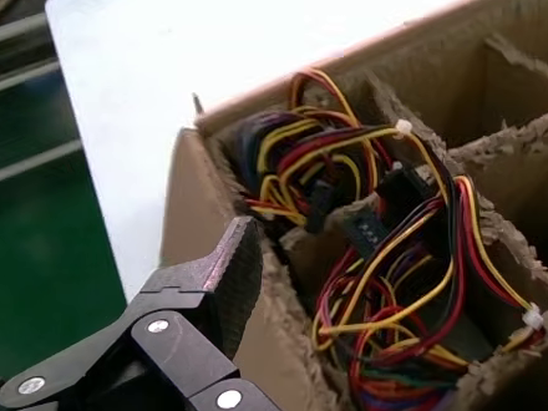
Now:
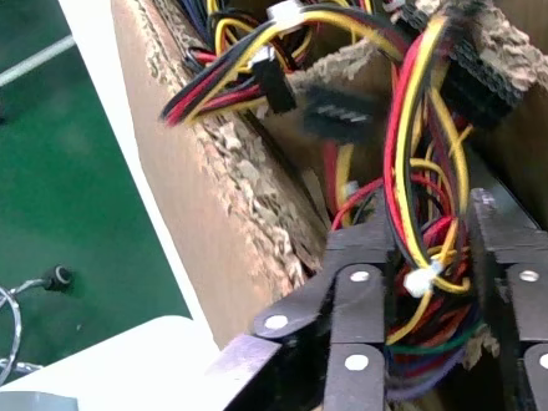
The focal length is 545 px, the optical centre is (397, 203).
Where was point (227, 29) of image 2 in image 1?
[271, 183]
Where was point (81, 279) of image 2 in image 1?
hidden
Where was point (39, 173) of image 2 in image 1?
out of view
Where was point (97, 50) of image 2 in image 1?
[106, 170]
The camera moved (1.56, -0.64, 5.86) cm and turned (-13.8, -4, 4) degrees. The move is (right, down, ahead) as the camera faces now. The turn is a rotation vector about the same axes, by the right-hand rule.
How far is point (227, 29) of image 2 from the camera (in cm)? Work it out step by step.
Match in image 1: (271, 183)
Lens distortion: small
With the camera's turn undone = (271, 183) rotated by (13.8, 4, -4) degrees = (301, 57)
Shift in x = 301 - 227 = 74 px
Pixels from centre = 301 - 397 = -96 px
Depth = (focal length * move right - pixels from centre * move ahead) / shift = (545 * 1.56 - (-96) * 5.86) / 74 = (850.2 - (-562.56)) / 74 = 1412.76 / 74 = 19.1 cm
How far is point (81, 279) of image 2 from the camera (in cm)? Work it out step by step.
Match in image 1: hidden, so can't triangulate
Depth by eye ~ 138.5 cm
